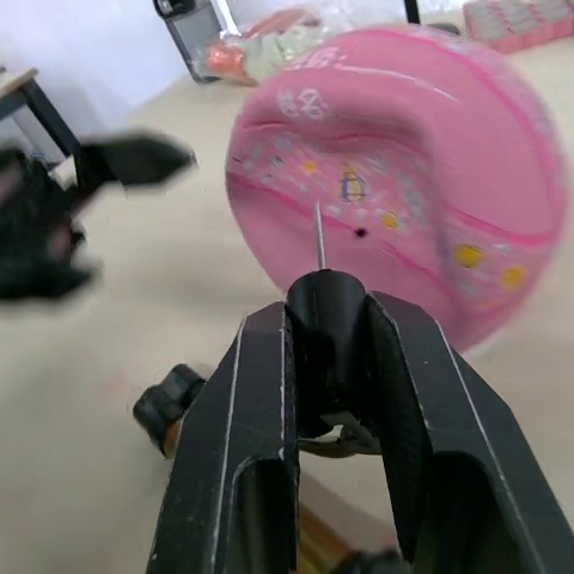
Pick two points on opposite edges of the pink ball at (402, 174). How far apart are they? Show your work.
True size ~ 17.3 cm
Endpoints: (237, 118), (562, 228)
Apparent size = sqrt((562 - 237)**2 + (228 - 118)**2) = 343 px
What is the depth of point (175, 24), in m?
0.74
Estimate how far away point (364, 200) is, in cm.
23.0
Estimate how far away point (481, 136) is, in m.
0.18
